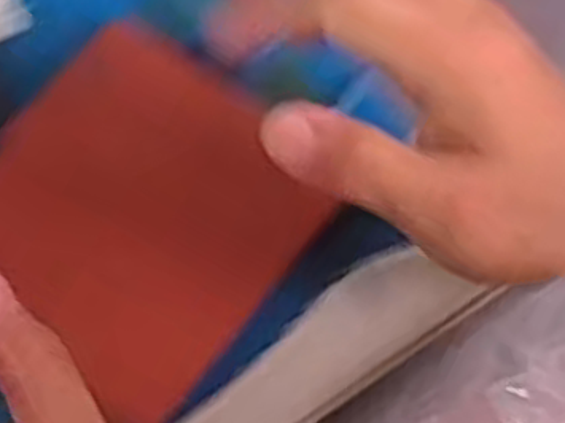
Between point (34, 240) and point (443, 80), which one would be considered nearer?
point (443, 80)

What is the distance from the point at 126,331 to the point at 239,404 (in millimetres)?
54

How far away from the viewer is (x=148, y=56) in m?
0.419

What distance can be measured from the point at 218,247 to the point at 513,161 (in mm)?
149

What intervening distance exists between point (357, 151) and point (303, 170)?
0.017m

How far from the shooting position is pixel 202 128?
1.351 feet

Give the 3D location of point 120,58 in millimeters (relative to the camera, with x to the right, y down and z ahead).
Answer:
(-64, -61, 416)

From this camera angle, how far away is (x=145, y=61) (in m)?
0.418

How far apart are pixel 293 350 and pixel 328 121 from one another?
0.143 metres

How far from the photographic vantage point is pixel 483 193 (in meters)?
0.293

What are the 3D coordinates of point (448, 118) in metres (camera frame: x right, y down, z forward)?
(0.047, -0.027, 0.301)

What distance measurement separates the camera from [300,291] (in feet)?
1.345

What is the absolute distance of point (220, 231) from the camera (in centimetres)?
41.2

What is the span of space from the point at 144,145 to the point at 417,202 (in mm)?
155

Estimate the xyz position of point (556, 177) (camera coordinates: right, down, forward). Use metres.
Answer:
(0.079, -0.010, 0.305)

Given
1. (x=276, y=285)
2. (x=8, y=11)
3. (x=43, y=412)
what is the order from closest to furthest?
1. (x=43, y=412)
2. (x=8, y=11)
3. (x=276, y=285)

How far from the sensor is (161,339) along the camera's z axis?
0.414 m

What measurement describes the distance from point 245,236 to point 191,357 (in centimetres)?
5.2

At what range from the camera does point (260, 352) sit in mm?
411

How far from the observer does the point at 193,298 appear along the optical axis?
413 mm

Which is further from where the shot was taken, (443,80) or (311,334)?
(311,334)

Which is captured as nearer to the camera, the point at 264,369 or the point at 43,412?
the point at 43,412

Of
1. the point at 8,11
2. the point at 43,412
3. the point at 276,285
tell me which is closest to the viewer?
the point at 43,412
